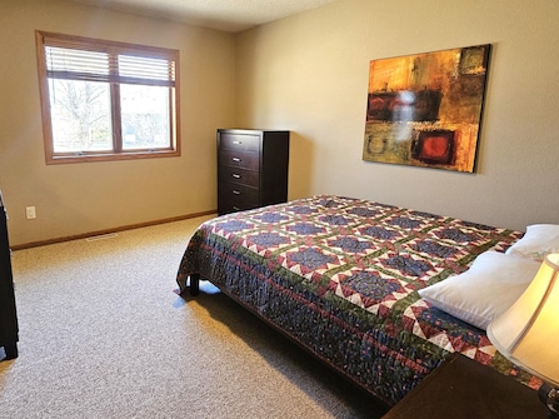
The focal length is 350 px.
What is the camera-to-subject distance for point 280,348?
83.9 inches

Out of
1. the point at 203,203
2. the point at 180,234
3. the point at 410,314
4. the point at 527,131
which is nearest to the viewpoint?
the point at 410,314

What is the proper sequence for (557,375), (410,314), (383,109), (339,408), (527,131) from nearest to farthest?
1. (557,375)
2. (410,314)
3. (339,408)
4. (527,131)
5. (383,109)

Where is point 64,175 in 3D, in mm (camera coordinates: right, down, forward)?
(-2224, -347, 3313)

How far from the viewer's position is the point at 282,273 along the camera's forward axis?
191 centimetres

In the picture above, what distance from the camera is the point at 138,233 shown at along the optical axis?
384cm

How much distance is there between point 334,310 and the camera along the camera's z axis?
168 centimetres

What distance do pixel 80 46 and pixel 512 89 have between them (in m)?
3.74

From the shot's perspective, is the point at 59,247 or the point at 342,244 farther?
the point at 59,247

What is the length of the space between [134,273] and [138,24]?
8.74ft

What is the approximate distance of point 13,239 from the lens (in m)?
3.14

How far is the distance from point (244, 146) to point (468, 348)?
3.12 metres

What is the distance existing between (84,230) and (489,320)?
11.9ft

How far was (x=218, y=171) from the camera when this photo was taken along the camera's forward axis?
4.50m

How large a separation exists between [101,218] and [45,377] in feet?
7.38

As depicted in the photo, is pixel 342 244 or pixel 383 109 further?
pixel 383 109

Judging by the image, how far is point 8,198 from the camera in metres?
3.02

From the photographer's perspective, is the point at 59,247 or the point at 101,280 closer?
the point at 101,280

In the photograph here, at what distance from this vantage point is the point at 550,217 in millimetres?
2566

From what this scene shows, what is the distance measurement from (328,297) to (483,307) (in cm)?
60

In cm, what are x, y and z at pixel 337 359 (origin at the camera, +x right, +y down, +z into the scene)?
(24, 67, 169)

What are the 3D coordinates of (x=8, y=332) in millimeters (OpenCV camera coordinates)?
(-1463, 656, 1768)

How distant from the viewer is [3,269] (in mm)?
1686
